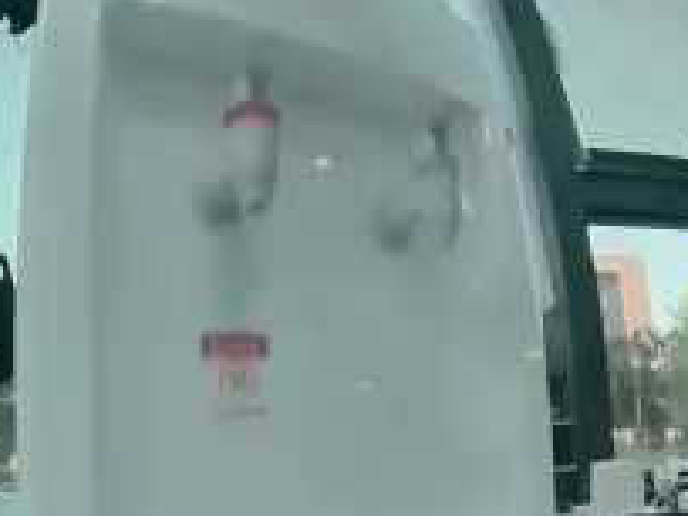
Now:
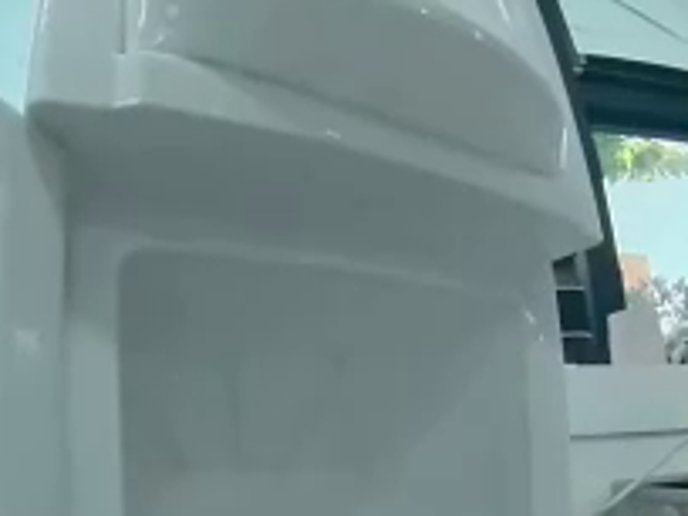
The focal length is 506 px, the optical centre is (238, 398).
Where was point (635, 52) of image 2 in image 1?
[639, 141]
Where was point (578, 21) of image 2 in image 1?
[581, 106]
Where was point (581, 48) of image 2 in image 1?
[584, 141]
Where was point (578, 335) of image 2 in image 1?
[565, 470]
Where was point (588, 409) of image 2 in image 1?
out of view
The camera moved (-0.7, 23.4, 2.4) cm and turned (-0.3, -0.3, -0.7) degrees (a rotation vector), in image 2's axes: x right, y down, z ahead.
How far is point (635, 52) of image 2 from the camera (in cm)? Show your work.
In image 1: (639, 141)
Lens distortion: too large to triangulate
Estimated depth: about 90.3 cm
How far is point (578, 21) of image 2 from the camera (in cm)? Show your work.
In image 1: (581, 106)
Lens distortion: too large to triangulate
Estimated depth: about 92.6 cm
